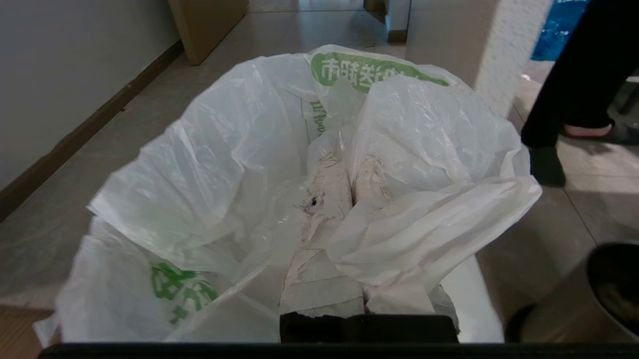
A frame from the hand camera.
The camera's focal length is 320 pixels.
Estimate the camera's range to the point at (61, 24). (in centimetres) 123.6 centimetres
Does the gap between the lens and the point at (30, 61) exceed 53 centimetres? yep
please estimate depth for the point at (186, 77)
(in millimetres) 1781 millimetres
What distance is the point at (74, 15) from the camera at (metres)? 1.288 metres
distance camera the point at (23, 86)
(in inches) 43.7 inches
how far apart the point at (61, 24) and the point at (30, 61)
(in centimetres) 21.1 centimetres
